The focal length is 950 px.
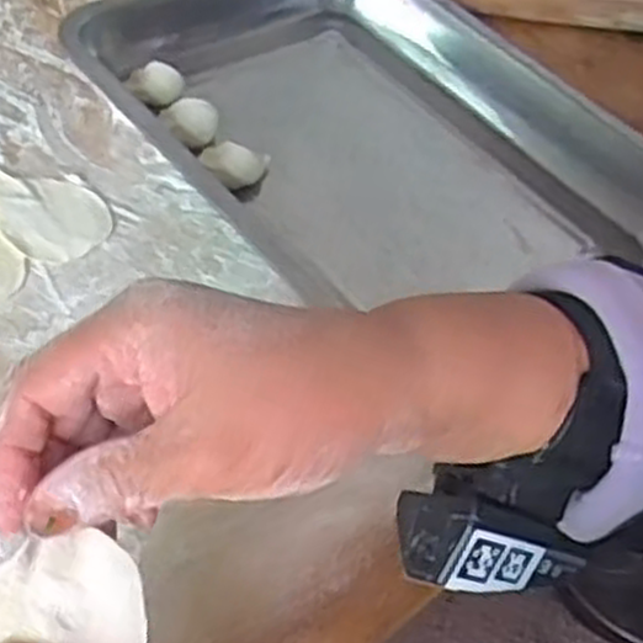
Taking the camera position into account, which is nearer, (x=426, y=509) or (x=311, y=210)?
(x=426, y=509)

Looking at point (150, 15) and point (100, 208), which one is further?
point (150, 15)

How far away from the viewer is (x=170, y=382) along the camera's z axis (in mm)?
252

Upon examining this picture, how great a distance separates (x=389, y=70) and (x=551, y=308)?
398 mm

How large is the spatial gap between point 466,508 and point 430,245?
279 mm

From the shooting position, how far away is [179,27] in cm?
64.2

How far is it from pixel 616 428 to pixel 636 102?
446 mm

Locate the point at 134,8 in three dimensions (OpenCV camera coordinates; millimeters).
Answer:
(-125, -209, 630)

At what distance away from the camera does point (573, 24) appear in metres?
0.75

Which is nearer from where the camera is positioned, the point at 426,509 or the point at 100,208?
the point at 426,509

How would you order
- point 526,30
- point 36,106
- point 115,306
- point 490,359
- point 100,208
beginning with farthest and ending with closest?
point 526,30, point 36,106, point 100,208, point 490,359, point 115,306

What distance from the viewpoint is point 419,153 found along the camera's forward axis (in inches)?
24.21

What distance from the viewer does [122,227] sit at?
20.65 inches

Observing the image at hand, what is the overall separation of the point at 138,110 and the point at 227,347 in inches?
12.48

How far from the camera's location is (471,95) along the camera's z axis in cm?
64.9

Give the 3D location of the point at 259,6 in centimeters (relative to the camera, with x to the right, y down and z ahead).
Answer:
(-4.5, -22.2, 67.8)

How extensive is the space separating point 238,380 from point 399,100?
1.445 feet

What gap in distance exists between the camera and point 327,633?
0.38 m

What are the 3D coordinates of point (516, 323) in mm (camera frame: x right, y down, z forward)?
(59, 1, 305)

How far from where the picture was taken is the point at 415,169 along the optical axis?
0.61 m

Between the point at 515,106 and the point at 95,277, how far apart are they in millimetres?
301

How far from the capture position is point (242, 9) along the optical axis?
0.67m

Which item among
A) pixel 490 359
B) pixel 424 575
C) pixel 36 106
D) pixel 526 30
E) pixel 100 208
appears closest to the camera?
pixel 490 359
